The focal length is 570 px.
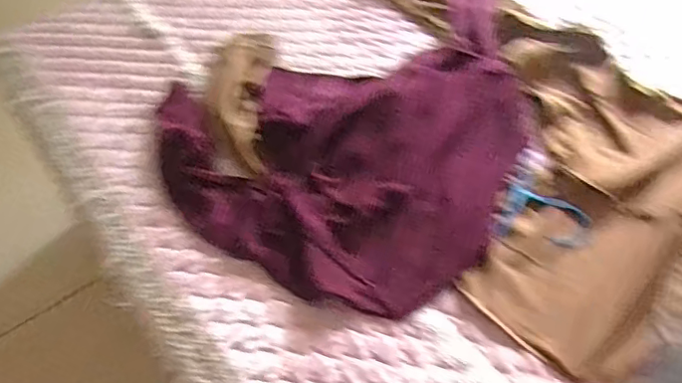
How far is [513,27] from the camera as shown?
841 mm

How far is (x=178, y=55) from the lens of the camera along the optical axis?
896mm

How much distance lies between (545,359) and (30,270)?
1.004m

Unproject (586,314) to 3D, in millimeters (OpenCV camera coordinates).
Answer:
(252, 127, 570)

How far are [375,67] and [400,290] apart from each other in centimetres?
36.6

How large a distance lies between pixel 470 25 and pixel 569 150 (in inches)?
10.69

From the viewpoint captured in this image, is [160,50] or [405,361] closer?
[405,361]

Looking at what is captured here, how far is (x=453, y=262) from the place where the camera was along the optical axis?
0.639 meters

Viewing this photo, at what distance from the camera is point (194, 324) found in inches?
24.36

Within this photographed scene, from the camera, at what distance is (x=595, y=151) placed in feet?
2.286

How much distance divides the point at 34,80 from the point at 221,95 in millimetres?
317

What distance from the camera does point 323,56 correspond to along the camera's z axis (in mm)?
864

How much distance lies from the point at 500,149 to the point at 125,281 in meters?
0.482

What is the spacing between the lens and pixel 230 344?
0.601 m

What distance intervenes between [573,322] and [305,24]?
609 mm

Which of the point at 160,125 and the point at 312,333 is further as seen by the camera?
the point at 160,125

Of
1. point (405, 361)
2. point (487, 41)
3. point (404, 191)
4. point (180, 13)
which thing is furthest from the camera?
point (180, 13)

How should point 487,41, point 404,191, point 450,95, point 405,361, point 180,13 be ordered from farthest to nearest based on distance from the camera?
point 180,13
point 487,41
point 450,95
point 404,191
point 405,361

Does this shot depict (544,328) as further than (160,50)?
No

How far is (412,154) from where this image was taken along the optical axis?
70.0 cm

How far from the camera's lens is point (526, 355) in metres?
0.564

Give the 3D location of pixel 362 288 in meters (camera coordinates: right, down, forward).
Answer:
(0.025, 0.110, 0.636)

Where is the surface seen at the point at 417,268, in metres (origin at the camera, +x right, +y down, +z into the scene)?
(0.088, 0.088, 0.643)
